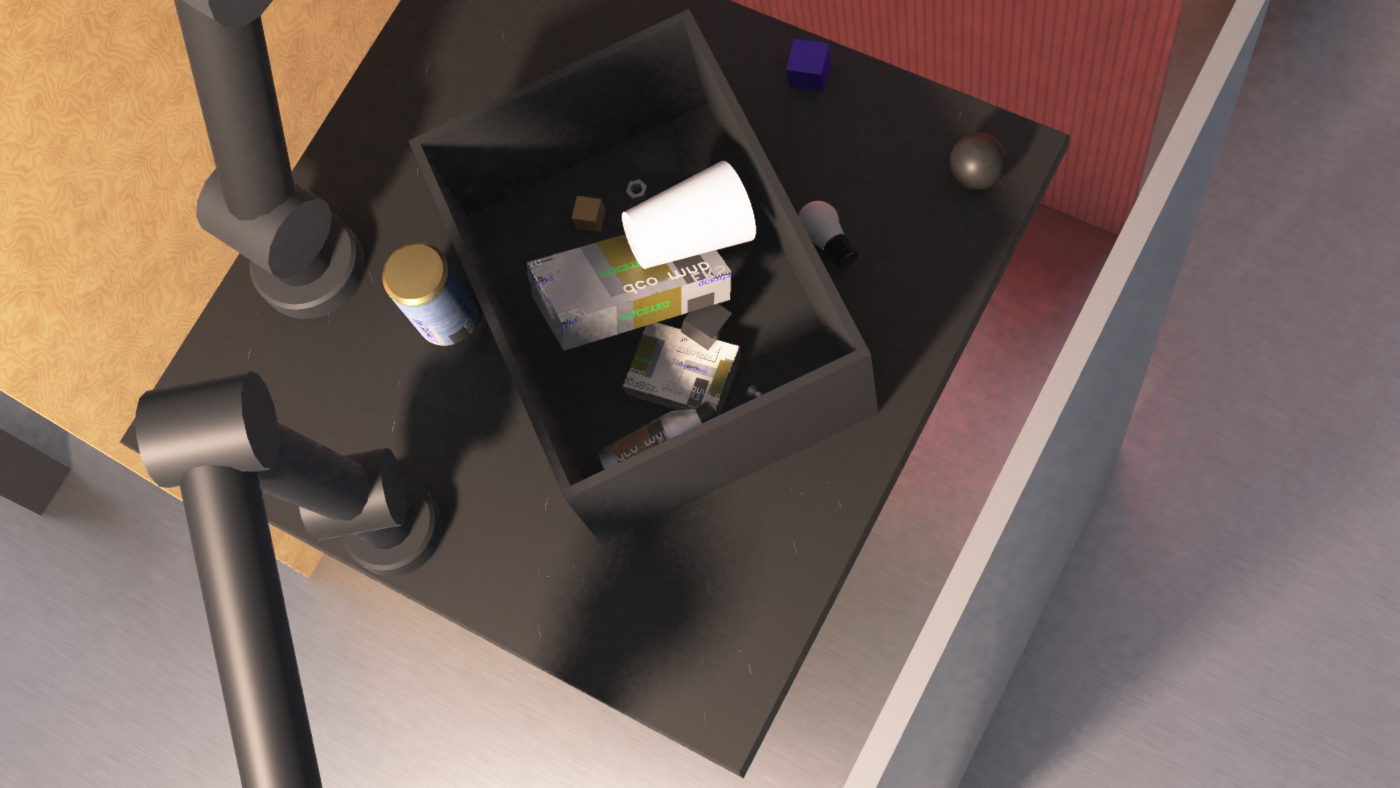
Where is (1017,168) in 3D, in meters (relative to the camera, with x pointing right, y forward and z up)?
(0.323, 1.719, 0.230)

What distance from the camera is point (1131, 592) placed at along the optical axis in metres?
2.489

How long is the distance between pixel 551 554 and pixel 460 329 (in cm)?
25.1

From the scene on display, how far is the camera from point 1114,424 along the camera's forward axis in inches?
80.82

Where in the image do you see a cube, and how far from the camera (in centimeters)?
(808, 65), 174.8 centimeters

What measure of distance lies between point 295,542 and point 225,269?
0.619 metres

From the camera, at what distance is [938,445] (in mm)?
2601

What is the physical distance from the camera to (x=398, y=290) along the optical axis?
1.635 m

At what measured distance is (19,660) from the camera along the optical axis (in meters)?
2.696

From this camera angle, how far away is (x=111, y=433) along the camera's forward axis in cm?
202.1

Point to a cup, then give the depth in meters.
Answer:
(691, 218), 1.584 meters

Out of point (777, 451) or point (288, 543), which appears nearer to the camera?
point (777, 451)

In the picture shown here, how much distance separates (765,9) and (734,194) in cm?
106.5

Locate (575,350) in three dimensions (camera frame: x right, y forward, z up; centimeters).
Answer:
(-12.7, 171.9, 4.4)

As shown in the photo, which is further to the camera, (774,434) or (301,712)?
(774,434)

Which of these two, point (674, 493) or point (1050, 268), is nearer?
point (674, 493)

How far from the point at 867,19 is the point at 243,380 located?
145.4 cm

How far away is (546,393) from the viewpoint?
1708 mm

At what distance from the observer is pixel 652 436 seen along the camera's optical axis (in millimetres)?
1620
